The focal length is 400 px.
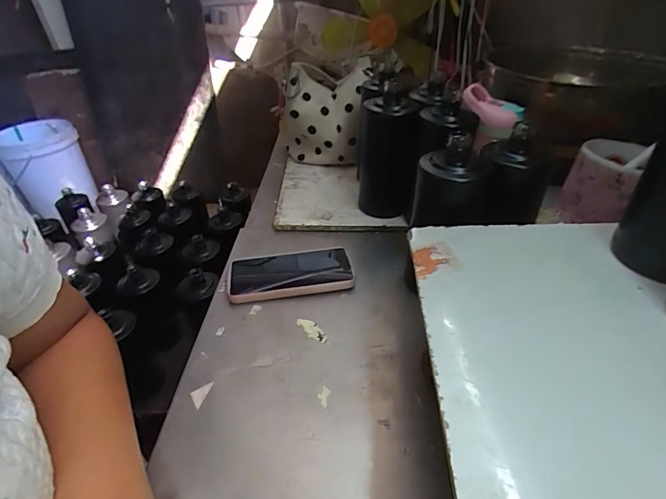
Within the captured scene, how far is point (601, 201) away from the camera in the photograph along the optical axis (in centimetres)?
53.0

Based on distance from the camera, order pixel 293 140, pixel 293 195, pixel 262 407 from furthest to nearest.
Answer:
pixel 293 140
pixel 293 195
pixel 262 407

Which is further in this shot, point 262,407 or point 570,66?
point 570,66

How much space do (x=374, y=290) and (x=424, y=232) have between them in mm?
138

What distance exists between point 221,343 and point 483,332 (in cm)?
27.9

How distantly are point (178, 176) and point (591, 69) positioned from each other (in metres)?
1.584

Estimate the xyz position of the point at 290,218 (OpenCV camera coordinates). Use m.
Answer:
(-0.066, -0.048, 0.618)

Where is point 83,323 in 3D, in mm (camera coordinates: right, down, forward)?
(-222, 66, 352)

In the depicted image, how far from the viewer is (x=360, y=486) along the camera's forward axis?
0.327 metres

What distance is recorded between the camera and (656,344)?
28.7 centimetres

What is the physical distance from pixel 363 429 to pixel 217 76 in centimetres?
166.6

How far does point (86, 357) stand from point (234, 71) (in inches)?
64.90

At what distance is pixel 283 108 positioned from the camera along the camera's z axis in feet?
2.329

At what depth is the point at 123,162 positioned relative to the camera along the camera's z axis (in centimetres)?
174.4

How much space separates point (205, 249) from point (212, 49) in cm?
117.2

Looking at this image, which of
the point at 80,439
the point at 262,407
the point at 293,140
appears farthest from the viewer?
the point at 293,140

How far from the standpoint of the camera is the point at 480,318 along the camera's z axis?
328 millimetres

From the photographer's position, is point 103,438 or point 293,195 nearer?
point 103,438

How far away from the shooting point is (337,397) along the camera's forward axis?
1.289 feet

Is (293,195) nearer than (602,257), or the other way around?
(602,257)

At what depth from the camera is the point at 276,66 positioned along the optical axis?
4.955 feet

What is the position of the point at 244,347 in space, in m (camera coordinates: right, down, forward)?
(-0.098, 0.110, 0.442)

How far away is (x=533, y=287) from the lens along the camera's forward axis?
13.14 inches
